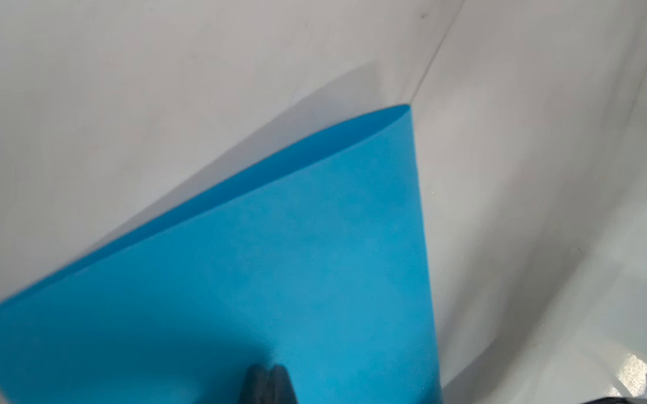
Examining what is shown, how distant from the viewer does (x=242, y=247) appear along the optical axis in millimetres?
88

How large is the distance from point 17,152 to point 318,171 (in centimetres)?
6.1

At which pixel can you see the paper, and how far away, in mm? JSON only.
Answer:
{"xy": [258, 275], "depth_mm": 93}

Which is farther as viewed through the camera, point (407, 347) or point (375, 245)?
point (407, 347)

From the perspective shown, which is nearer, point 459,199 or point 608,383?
point 459,199

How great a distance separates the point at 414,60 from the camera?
0.354ft

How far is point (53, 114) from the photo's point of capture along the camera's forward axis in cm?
5.9

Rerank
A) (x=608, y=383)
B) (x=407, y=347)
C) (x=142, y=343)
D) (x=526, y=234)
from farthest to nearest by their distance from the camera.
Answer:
(x=608, y=383), (x=526, y=234), (x=407, y=347), (x=142, y=343)

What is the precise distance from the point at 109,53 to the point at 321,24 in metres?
0.046

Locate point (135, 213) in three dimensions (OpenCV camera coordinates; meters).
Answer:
(-0.036, 0.002, 0.072)

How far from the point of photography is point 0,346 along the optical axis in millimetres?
63

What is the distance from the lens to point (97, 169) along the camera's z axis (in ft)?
0.215

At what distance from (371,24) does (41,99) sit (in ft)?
0.242

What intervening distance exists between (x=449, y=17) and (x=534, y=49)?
0.153 ft

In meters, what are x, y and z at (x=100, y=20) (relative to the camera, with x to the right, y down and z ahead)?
(-0.038, -0.029, 0.060)

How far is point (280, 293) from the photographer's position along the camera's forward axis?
3.84 inches

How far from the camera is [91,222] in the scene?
0.067 meters

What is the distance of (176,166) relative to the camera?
0.075 meters
